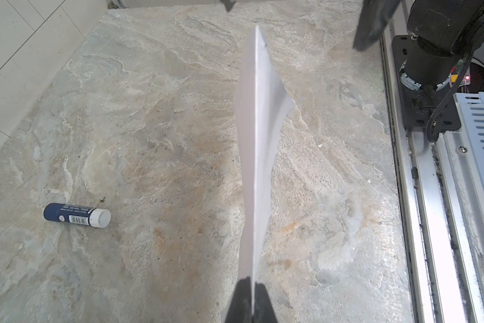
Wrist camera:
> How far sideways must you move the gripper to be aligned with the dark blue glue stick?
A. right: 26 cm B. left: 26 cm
B. left: 26 cm
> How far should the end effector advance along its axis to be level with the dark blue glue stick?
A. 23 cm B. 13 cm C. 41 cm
A. 23 cm
